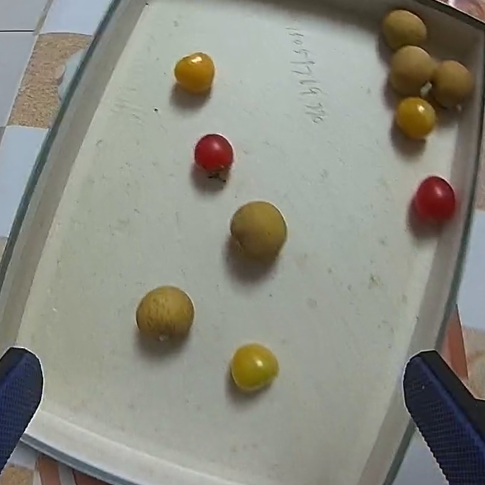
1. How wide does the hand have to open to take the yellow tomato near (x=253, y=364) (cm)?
roughly 2.2 centimeters
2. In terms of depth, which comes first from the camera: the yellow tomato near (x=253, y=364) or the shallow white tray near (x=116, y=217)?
The yellow tomato is closer.
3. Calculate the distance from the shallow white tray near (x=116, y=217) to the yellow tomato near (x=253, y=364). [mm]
About 103 millimeters.
